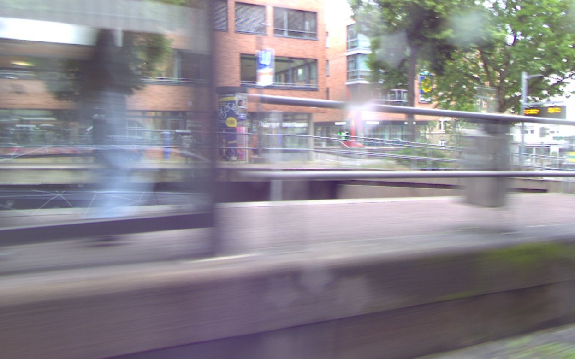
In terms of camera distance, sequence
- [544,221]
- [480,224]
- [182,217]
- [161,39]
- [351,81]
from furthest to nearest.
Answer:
[351,81]
[544,221]
[480,224]
[182,217]
[161,39]

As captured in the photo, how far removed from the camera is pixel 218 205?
2.49 meters

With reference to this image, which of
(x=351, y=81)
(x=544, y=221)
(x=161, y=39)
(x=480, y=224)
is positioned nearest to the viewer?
(x=161, y=39)

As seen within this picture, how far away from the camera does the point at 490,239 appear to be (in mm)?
3633

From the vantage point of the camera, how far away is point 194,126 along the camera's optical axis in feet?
7.87

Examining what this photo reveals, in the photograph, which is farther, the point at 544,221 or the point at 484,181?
the point at 544,221

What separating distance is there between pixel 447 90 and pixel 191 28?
105ft

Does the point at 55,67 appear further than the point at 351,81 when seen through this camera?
No

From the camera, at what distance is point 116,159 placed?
2864 millimetres

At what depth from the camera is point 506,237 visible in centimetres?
376

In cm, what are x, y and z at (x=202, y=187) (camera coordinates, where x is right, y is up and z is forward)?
(-46, -4, 243)

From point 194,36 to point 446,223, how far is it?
10.3ft

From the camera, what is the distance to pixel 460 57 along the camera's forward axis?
33.5 metres

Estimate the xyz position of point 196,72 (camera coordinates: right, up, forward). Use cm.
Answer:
(-49, 55, 238)

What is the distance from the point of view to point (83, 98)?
279cm

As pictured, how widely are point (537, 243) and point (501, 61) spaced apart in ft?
90.4

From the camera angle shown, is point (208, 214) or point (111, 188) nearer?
point (208, 214)

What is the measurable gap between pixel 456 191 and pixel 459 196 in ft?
0.15

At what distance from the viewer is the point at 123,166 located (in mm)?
2878

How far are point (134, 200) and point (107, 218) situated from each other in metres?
0.29

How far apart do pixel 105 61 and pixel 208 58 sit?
71 centimetres

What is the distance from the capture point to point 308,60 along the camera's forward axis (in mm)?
32489

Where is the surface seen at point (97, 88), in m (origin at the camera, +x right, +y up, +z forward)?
(-1.19, 0.55, 2.78)
